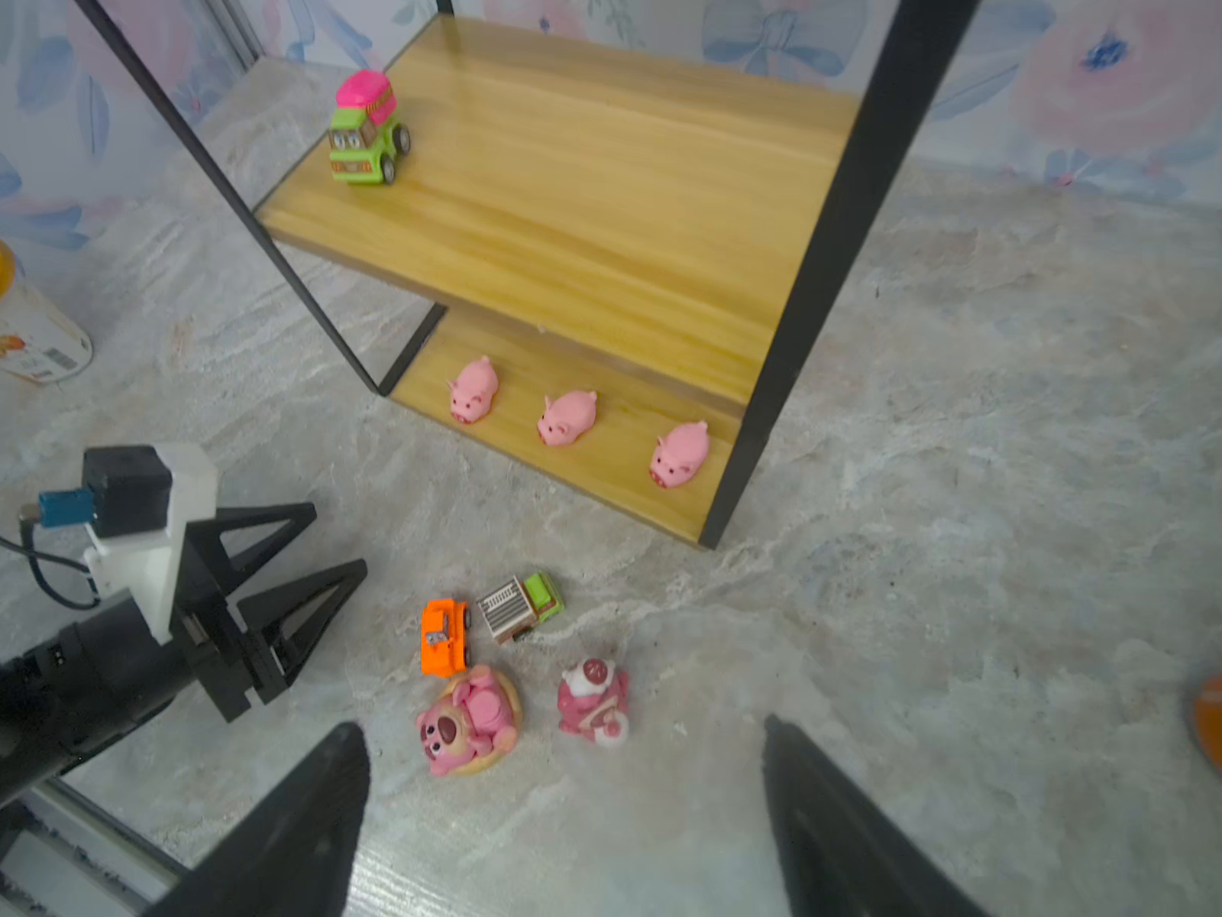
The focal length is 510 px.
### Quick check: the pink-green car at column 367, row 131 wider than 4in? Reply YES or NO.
NO

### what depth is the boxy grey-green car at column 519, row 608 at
12.6in

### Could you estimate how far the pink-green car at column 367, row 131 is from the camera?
10.5in

